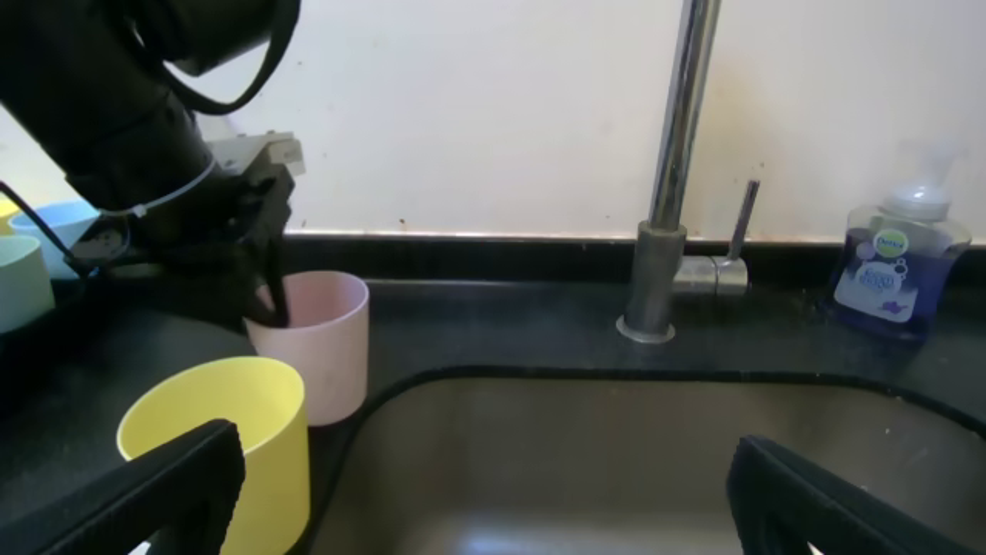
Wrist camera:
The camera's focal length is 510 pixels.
How far is the faucet at (669,272) beyond where the jaws currently end, along the gripper axis (millimetres)? Roughly is fine. Just the number.

292

Tell me how far into the scene the pink cup at (324,341) sits, measured from the camera. Use millimetres. Roughly is fine. Just the number.

303

distance left right from fingers to the faucet at (669,272) (millimetres)? Roughly is fine.

right 139

Should you shift left or right to be lined up with the white cup at (25,285)?

left

remaining TCP advance to the white cup at (25,285) (millimetres)? Roughly is fine. Just the number.

245

does the gripper need to shift right to line up with the pink cup at (324,341)

no

